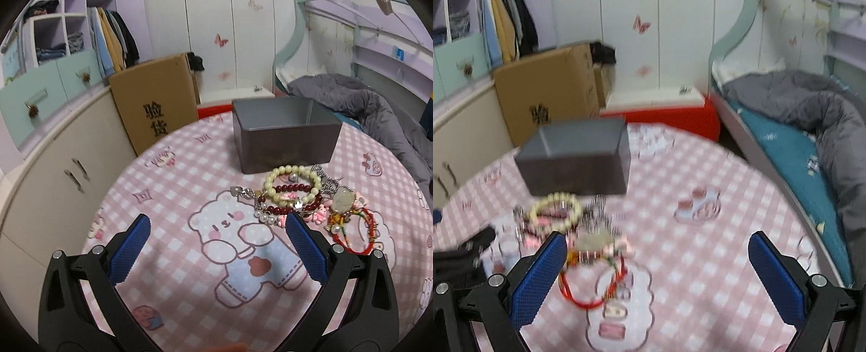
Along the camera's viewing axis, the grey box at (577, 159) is 9.8 inches out.
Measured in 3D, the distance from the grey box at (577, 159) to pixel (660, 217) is 4.5 inches.
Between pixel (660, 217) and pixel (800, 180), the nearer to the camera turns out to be pixel (660, 217).
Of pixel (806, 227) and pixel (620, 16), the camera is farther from pixel (620, 16).
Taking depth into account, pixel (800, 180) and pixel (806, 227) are 6.9 inches apart.
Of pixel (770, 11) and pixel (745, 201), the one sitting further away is pixel (770, 11).
